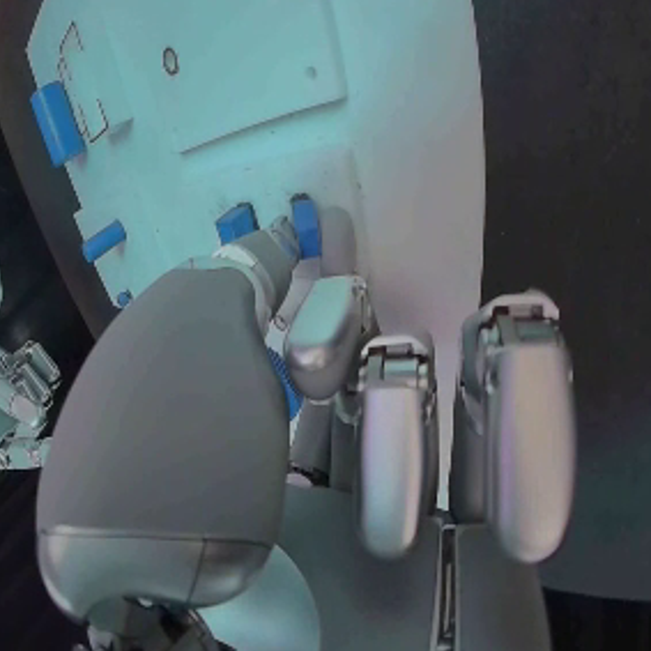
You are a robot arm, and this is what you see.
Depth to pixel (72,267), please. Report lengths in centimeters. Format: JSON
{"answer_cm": 40.6}
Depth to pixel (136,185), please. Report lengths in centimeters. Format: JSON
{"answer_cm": 20.0}
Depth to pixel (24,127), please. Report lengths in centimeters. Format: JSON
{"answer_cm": 27.3}
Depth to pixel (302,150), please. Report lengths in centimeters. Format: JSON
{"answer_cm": 12.8}
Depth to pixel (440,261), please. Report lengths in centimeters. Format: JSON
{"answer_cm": 13.2}
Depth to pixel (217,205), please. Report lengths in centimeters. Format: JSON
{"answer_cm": 16.6}
